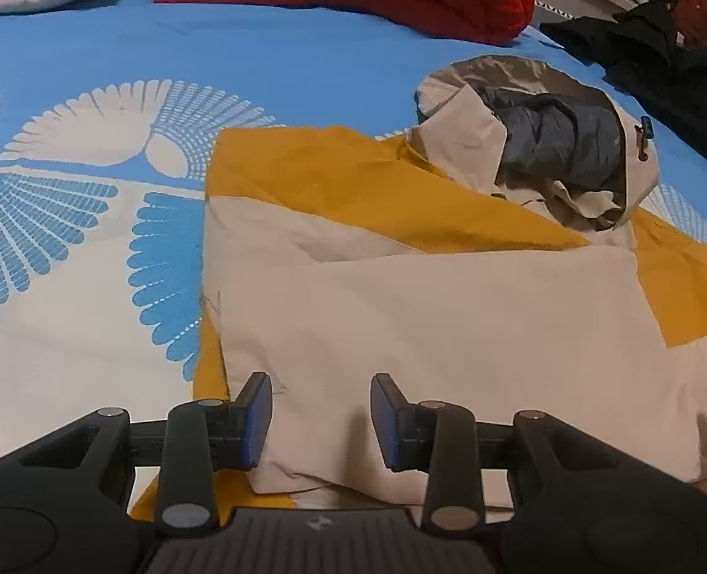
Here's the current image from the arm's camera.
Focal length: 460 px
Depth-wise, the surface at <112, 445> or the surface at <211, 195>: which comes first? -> surface at <112, 445>
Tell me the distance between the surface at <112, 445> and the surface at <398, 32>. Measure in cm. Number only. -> 66.3
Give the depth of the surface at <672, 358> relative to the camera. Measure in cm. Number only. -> 31.4
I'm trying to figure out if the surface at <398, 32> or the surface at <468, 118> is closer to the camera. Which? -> surface at <468, 118>
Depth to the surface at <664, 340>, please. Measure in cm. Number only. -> 32.0
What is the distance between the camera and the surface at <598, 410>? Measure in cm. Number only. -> 26.7
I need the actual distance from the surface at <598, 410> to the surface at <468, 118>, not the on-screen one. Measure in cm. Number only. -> 23.5
